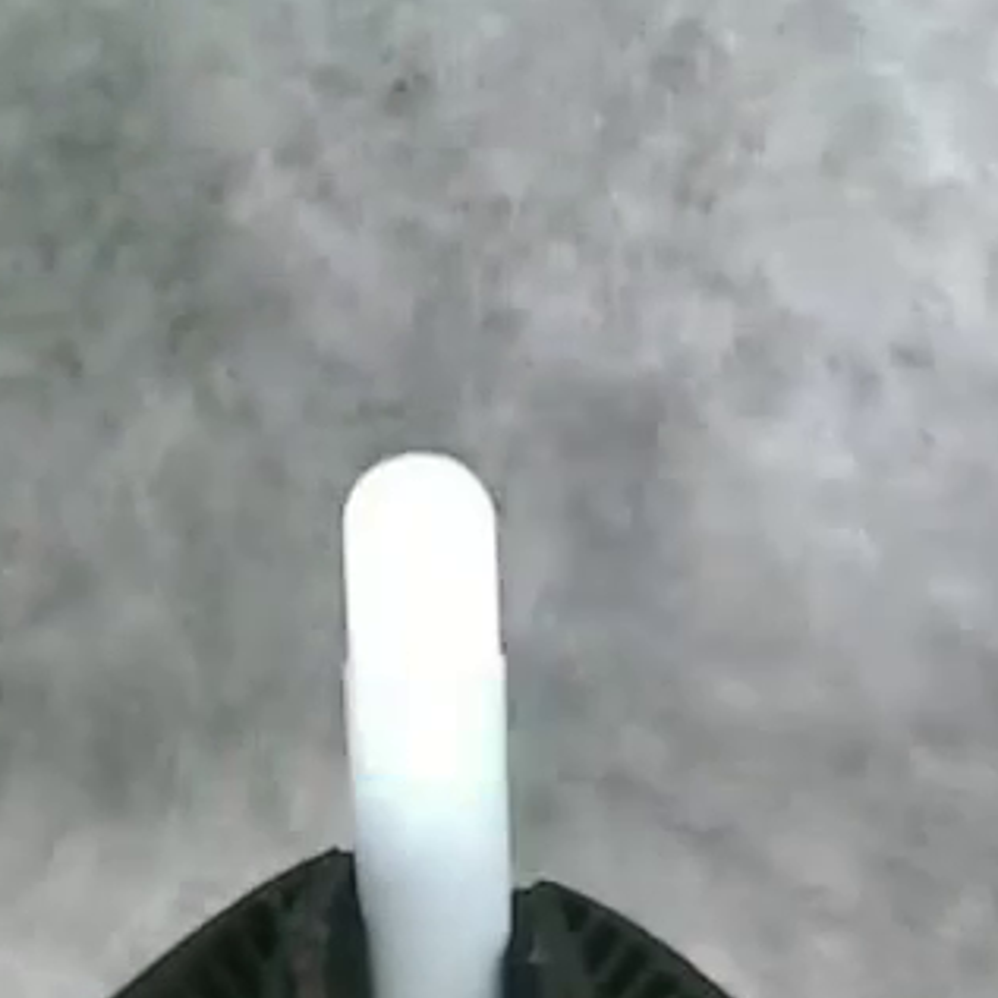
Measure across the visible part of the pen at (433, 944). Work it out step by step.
Physical span ≈ 1.2 cm
Edge pixels: (371, 946), (509, 943)
Span in the image = √((509 - 371)² + (946 - 943)²) = 138 px
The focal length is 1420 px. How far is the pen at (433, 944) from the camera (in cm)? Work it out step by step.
Distance from the camera = focal length · physical span / span in the image = 1420 · 1.2 / 138 = 12.3 cm
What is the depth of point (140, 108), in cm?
12.8
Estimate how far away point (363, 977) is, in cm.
12.1
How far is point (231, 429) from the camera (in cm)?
13.7
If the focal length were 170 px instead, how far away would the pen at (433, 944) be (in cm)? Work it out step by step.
Distance from the camera = focal length · physical span / span in the image = 170 · 1.2 / 138 = 1.5 cm
